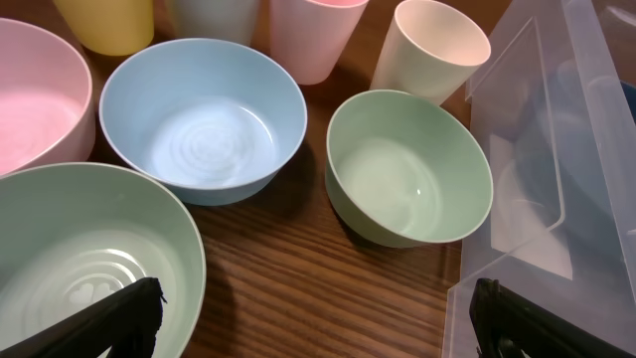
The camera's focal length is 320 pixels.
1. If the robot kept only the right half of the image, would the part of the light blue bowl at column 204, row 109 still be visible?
No.
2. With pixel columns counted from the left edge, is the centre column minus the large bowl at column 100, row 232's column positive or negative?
Positive.
